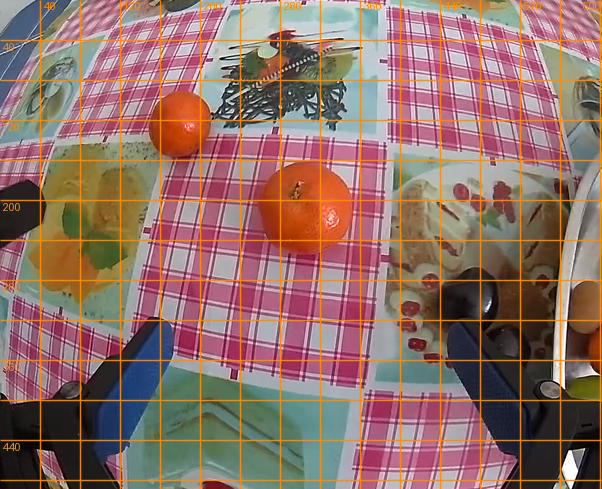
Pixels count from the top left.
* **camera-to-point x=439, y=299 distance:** 13cm.
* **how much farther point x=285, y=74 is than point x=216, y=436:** 5cm.
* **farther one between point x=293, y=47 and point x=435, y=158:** Point x=293, y=47.
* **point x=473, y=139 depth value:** 16cm.
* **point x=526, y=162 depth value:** 15cm.
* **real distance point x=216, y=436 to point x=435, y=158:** 18cm.
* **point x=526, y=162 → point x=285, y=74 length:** 16cm.
